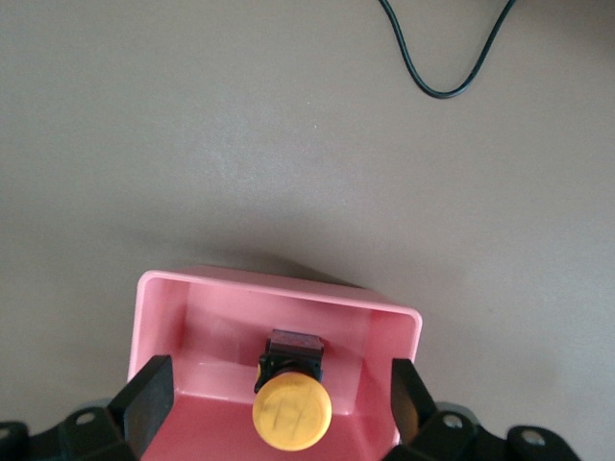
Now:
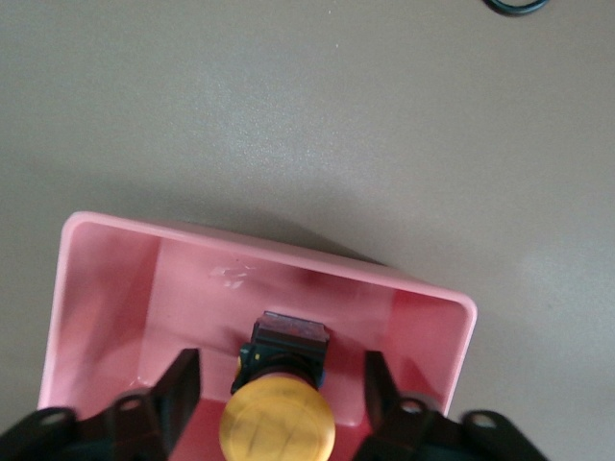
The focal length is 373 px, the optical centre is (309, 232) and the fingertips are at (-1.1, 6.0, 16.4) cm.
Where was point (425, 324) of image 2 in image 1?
[391, 332]
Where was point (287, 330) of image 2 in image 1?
[292, 343]
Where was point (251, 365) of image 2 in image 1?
[268, 369]
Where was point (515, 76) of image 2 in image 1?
[449, 141]
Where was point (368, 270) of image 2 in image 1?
[348, 295]
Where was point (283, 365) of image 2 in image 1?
[291, 367]
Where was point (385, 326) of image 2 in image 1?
[365, 334]
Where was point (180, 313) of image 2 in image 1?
[207, 336]
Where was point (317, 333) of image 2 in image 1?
[314, 343]
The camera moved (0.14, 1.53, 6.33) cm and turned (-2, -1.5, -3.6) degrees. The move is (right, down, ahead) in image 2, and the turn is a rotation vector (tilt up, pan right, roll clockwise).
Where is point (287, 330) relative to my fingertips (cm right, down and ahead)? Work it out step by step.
In image 1: (292, 343)
Lens distortion: small
With the camera's turn undone = (292, 343) rotated by (2, 1.5, 3.6) degrees = (295, 328)
Disparity in x = 295 - 287 = 8 px, too small to triangulate
Depth: about 17.1 cm
Right of the camera = (x - centre x) * depth / focal length = (287 - 309) * 17.1 / 373 = -1.0 cm
Down from the camera = (y - centre y) * depth / focal length = (330 - 232) * 17.1 / 373 = 4.5 cm
From the fingertips = (right, down, depth) - fingertips = (-1.0, 4.5, 17.1) - (-1.1, 6.0, 16.4) = (0.1, -1.5, 0.7) cm
Between the fingers? maybe
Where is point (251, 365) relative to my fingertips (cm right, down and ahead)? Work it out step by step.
In image 1: (268, 369)
Lens distortion: small
With the camera's turn undone = (268, 369) rotated by (2, 1.5, 3.6) degrees = (270, 352)
Disparity in x = 270 - 251 = 19 px
Pixels from centre = 270 - 309 = -39 px
Depth = (focal length * move right - pixels from centre * move ahead) / disparity = (373 * 0.14 - (-39) * 6.33) / 19 = (52.22 - (-246.87)) / 19 = 299.09 / 19 = 15.7 cm
Right of the camera = (x - centre x) * depth / focal length = (251 - 309) * 15.7 / 373 = -2.4 cm
Down from the camera = (y - centre y) * depth / focal length = (365 - 232) * 15.7 / 373 = 5.6 cm
From the fingertips = (right, down, depth) - fingertips = (-2.4, 5.6, 15.7) - (-1.1, 6.0, 16.4) = (-1.3, -0.4, -0.7) cm
Between the fingers? yes
